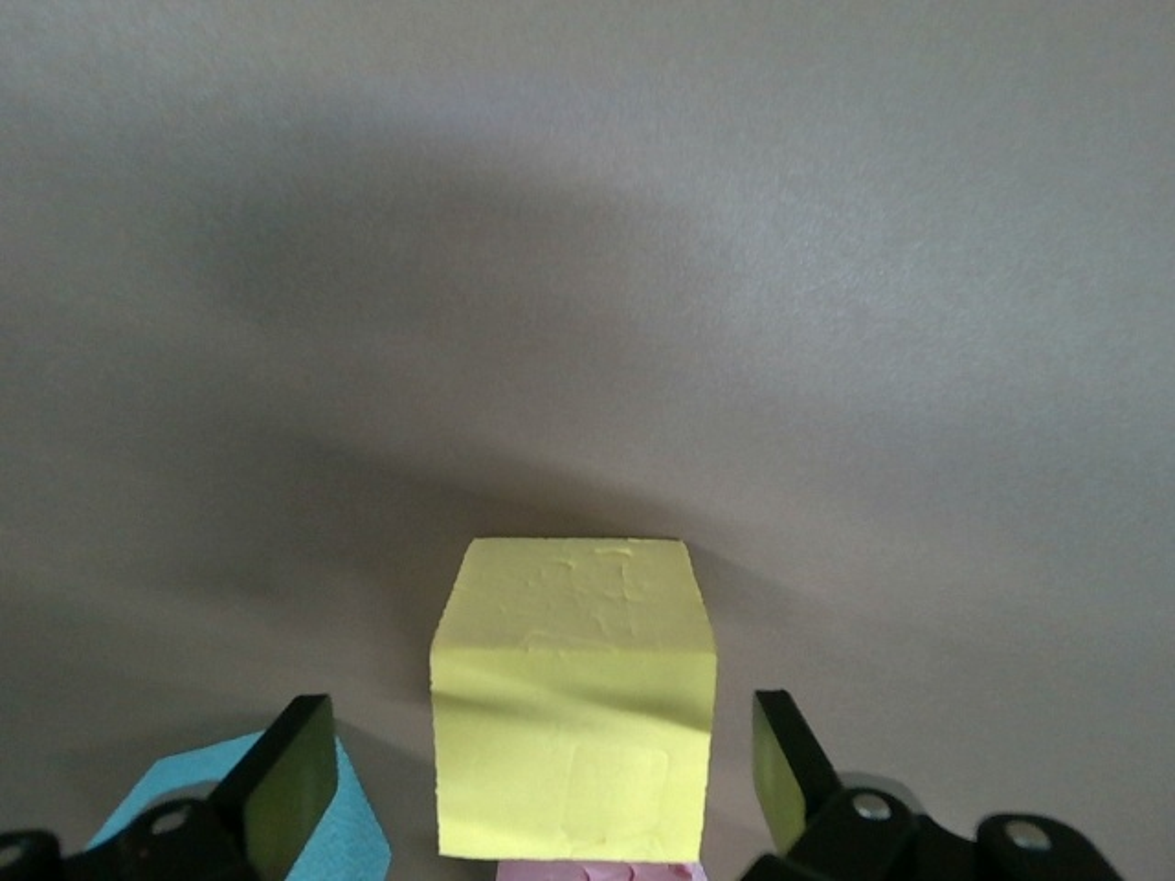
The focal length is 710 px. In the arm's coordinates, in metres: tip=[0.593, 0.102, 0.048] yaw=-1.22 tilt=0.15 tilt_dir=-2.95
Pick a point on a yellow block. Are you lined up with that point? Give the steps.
Yellow block: at (577, 665)
Going straight down, the gripper lands at: (544, 702)
Gap right in the image ≈ 0.008 m
Gap up in the image ≈ 0.015 m
Image right, in the arm's axes = (cos(yaw), sin(yaw)) = (cos(-1.22), sin(-1.22)) = (0.344, -0.939)
Image up, in the arm's axes = (-sin(yaw), cos(yaw)) = (0.939, 0.344)
Move = gap right · image right + gap up · image up = 0.008 · (0.344, -0.939) + 0.015 · (0.939, 0.344) = (0.017, -0.002) m
New position = tip + move = (0.593, 0.102) + (0.017, -0.002) = (0.610, 0.100) m
Distance to move = √(0.017² + (-0.002)²) = 0.017 m
Lined up (within 0.02 m)? 0.017 < 0.02, so yes
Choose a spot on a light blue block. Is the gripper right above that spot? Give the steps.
Light blue block: at (349, 845)
Going straight down, the gripper lands at: (544, 702)
Gap right in the image ≈ -0.064 m
Gap up in the image ≈ -0.074 m
Image right, in the arm's axes = (cos(yaw), sin(yaw)) = (cos(-1.22), sin(-1.22)) = (0.344, -0.939)
Image up, in the arm's axes = (-sin(yaw), cos(yaw)) = (0.939, 0.344)
Move = gap right · image right + gap up · image up = -0.064 · (0.344, -0.939) + (-0.074) · (0.939, 0.344) = (-0.092, 0.035) m
New position = tip + move = (0.593, 0.102) + (-0.092, 0.035) = (0.501, 0.137) m
Distance to move = √((-0.092)² + 0.035²) = 0.098 m
Lined up (within 0.02 m)? 0.098 ≥ 0.02, so no
